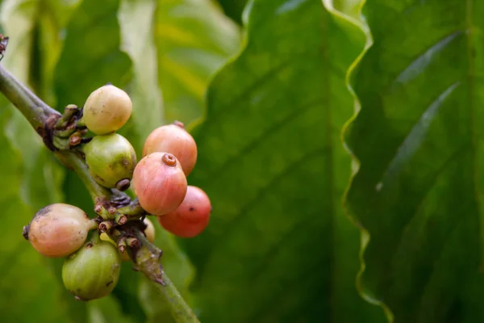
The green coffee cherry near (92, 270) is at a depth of 19.7 centimeters.
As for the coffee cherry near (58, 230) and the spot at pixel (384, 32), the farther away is the spot at pixel (384, 32).
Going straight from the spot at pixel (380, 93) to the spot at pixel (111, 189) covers 9.3 centimeters.
